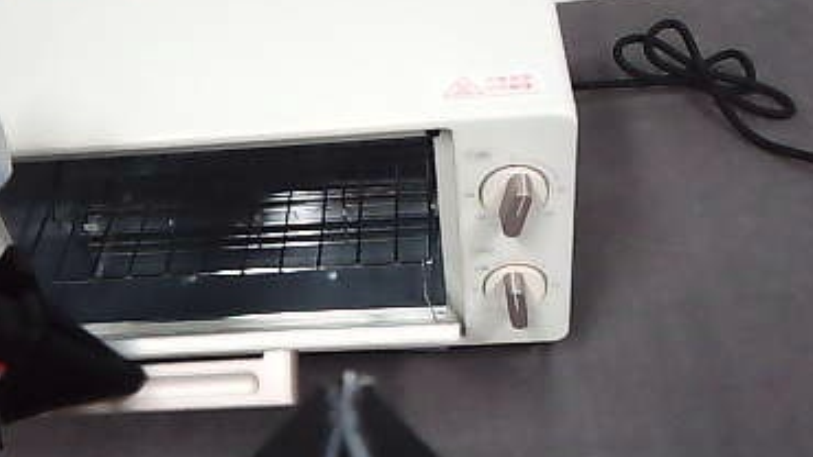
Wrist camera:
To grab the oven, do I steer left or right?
Left.
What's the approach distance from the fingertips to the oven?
0.383m.
